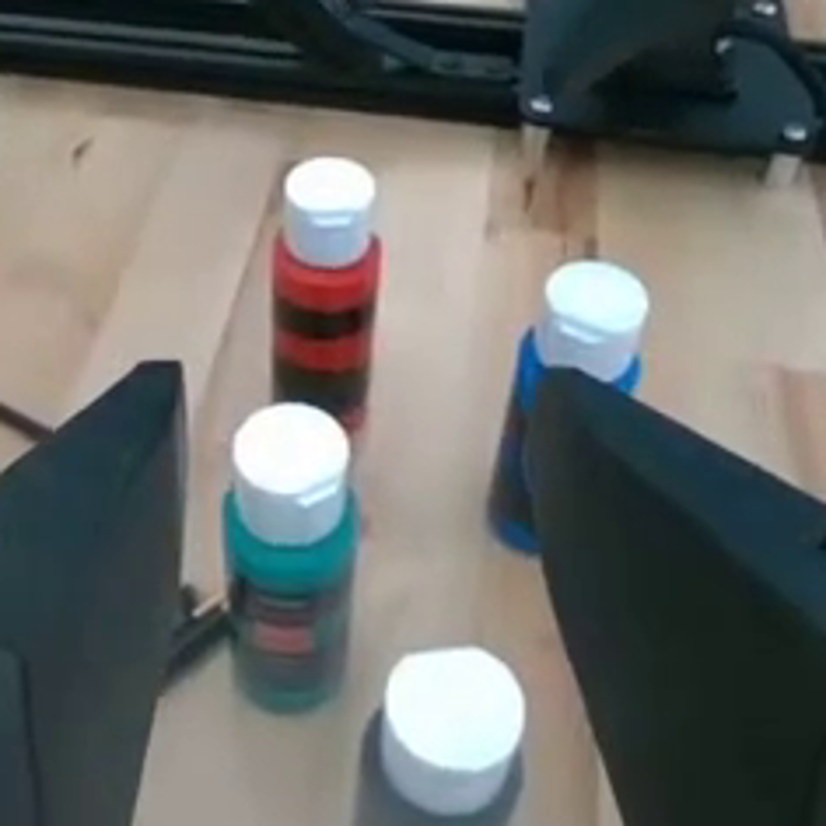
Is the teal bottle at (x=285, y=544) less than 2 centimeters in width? No.
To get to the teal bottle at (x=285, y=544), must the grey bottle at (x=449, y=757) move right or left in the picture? left
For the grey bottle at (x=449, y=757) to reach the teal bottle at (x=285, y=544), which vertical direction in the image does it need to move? up
